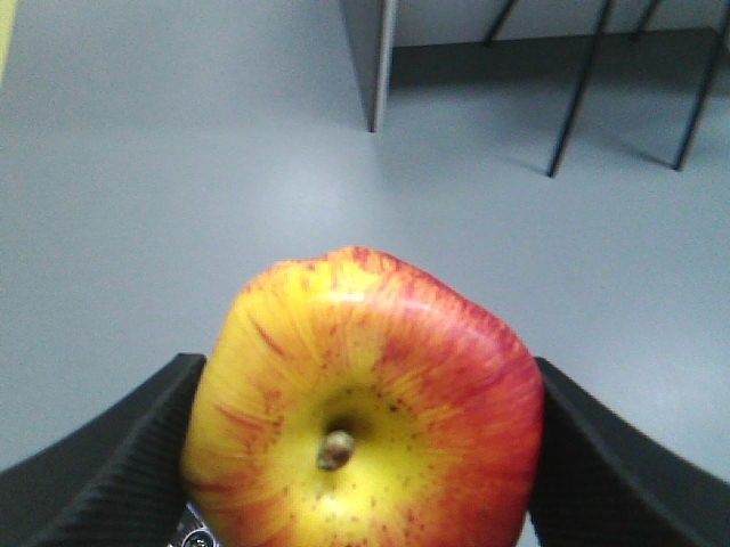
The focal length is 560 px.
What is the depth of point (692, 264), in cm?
130.3
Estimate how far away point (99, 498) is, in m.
0.07
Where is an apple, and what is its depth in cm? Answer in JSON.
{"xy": [368, 405], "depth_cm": 9.4}
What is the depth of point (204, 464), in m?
0.09
